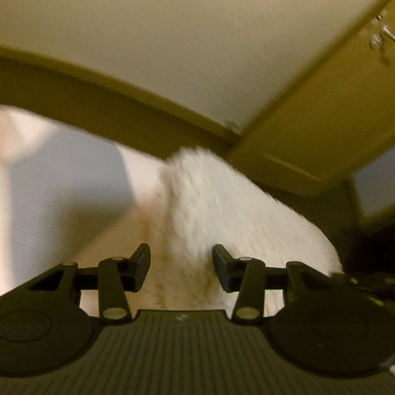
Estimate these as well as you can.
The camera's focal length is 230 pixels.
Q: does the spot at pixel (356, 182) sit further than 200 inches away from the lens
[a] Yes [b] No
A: [b] No
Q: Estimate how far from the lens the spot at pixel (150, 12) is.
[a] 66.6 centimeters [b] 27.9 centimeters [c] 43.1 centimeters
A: [a] 66.6 centimeters
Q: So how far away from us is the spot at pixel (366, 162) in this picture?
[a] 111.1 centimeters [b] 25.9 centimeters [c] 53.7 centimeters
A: [a] 111.1 centimeters
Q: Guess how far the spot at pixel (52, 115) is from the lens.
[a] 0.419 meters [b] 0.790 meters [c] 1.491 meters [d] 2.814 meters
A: [b] 0.790 meters
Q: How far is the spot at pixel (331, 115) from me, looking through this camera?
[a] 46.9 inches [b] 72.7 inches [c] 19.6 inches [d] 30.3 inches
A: [d] 30.3 inches
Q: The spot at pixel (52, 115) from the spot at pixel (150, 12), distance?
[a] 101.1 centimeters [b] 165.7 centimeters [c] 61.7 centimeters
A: [c] 61.7 centimeters
